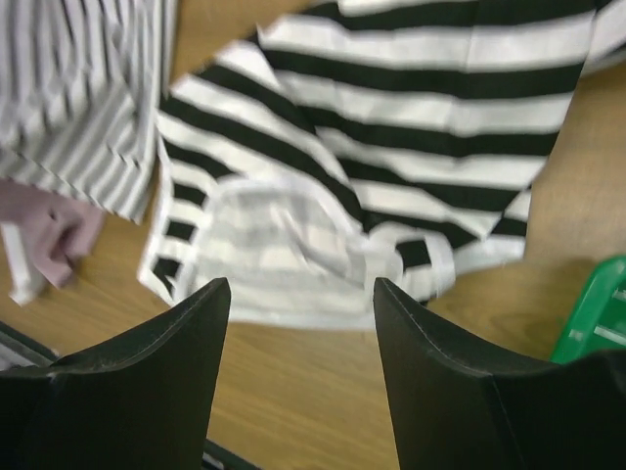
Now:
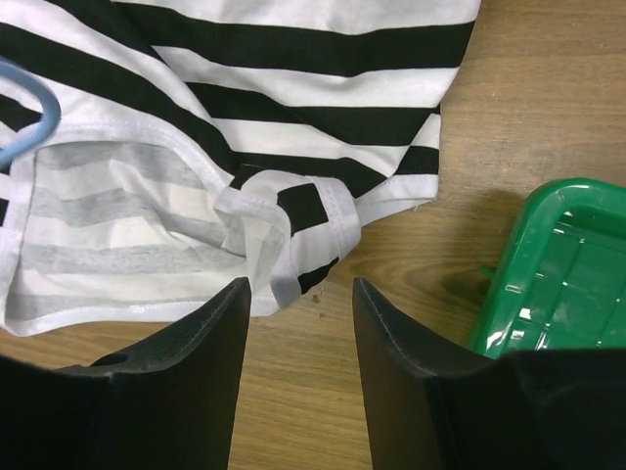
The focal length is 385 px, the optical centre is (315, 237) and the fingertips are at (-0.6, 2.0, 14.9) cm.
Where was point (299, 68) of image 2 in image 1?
[420, 149]
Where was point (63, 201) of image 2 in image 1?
[236, 230]
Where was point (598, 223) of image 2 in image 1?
out of view
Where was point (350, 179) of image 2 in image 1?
[451, 235]
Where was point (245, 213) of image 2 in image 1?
[367, 253]
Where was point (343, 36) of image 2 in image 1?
[455, 133]
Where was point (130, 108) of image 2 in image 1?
[293, 171]
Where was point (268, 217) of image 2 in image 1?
[386, 257]
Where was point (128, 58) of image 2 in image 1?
[297, 136]
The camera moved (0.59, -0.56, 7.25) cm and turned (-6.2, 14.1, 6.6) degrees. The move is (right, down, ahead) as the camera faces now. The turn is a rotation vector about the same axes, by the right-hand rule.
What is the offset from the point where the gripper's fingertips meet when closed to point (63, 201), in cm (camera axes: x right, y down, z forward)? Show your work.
Same point in image 1: (236, 230)
Lens distortion: small
Without the rotation = (236, 230) rotated by (6.2, -14.1, -6.6) degrees = (126, 201)
Shift in x = 126 - 63 = 63 px
Pixels from centre = 126 - 315 = -189 px
Depth = (focal length * move right - pixels from centre * move ahead) / shift = (385 * 0.59 - (-189) * 7.25) / 63 = (227.15 - (-1370.25)) / 63 = 1597.4 / 63 = 25.4 cm
Right of the camera: about -16.9 cm
Down from the camera: about -2.4 cm
Offset = (right, down, depth) - fingertips = (-16.9, -2.4, 25.4) - (-0.6, 2.0, 14.9) = (-16.3, -4.4, 10.5) cm
Between the fingers? no
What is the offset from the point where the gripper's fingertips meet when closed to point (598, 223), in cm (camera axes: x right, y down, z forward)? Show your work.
Same point in image 1: out of view, so can't triangulate
Depth: about 17.5 cm
Right of the camera = (x - centre x) * depth / focal length = (598 - 315) * 17.5 / 385 = 12.9 cm
Down from the camera = (y - centre y) * depth / focal length = (223 - 237) * 17.5 / 385 = -0.6 cm
Offset = (right, down, depth) - fingertips = (12.9, -0.6, 17.5) - (-0.6, 2.0, 14.9) = (13.5, -2.6, 2.6) cm
Between the fingers? no
